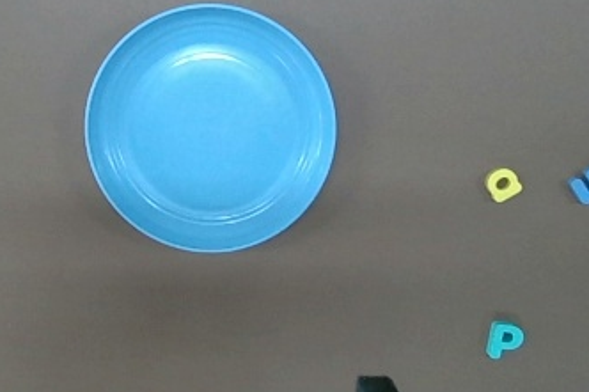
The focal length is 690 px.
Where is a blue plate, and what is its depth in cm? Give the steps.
Position in the image: (211, 128)
Edge pixels: (84, 128), (335, 128)
Apparent size = 335 − 84 = 251 px
Real size ≈ 19.8 cm
Distance from the camera = focal length × real size ÷ apparent size = 690 × 19.8 ÷ 251 = 54.4 cm
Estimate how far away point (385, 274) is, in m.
0.575
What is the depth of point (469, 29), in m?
0.547
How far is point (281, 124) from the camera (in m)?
0.557
